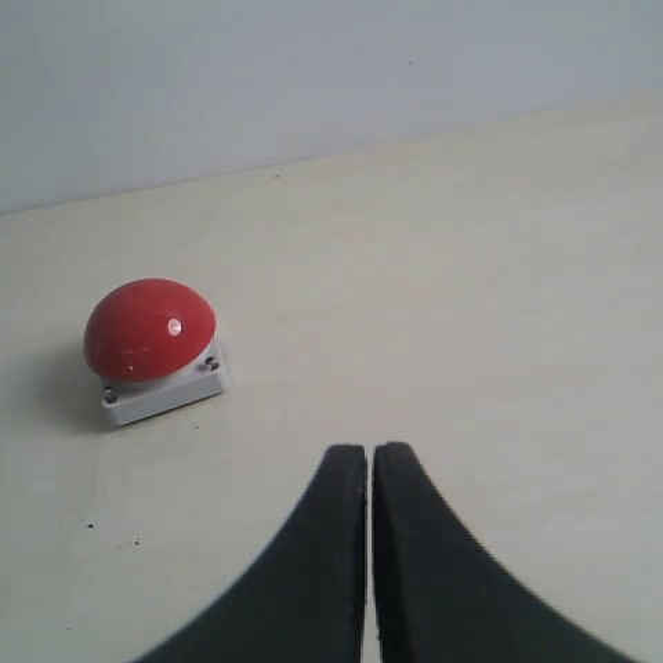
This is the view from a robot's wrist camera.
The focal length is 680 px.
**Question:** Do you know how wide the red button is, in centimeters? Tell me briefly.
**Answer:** Around 8.3 centimeters, I'd say.

